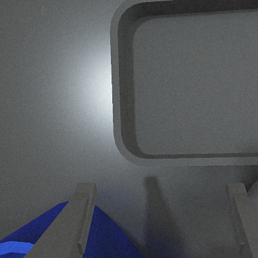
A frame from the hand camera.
How much more must the gripper move forward for its fingers to be level with the tray at pixel <220, 82>, in m? Answer: 0.104
How far should the hand move laterally to line up with the tray at pixel <220, 82>, in m? Answer: right: 0.046
